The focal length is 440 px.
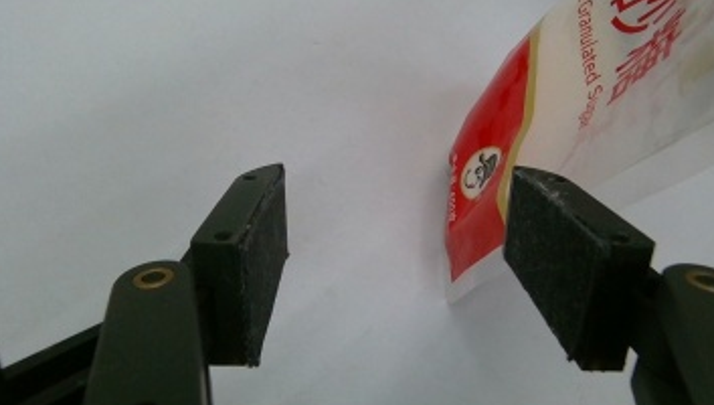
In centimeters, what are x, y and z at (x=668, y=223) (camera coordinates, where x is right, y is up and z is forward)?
(16.6, -1.1, 23.3)

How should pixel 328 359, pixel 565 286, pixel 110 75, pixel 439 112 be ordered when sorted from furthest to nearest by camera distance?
1. pixel 439 112
2. pixel 110 75
3. pixel 328 359
4. pixel 565 286

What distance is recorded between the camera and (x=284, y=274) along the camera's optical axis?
0.176 meters

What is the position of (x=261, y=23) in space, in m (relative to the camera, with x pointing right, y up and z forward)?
(-0.050, 0.095, 0.230)

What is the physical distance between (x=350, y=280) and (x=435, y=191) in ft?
0.200

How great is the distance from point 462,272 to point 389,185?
56mm

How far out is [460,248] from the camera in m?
0.171

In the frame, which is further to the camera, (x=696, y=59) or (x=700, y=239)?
(x=700, y=239)

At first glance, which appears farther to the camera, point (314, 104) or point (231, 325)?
point (314, 104)

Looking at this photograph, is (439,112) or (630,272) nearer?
(630,272)

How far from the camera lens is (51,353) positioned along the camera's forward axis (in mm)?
65

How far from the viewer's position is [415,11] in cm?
26.0

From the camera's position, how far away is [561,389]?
181 millimetres

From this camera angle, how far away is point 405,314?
0.180 meters

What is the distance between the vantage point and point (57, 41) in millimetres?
199

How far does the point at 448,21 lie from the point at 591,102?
154mm

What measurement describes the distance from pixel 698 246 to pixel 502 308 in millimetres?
127

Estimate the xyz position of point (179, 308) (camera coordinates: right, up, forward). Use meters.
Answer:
(-0.026, -0.016, 0.064)

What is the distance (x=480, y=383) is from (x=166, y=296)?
145mm

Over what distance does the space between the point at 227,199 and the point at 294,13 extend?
7.09 inches

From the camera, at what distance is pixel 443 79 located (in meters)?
0.241

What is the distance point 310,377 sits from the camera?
16.2cm

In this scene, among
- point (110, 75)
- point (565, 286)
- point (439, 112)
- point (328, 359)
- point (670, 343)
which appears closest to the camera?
point (670, 343)
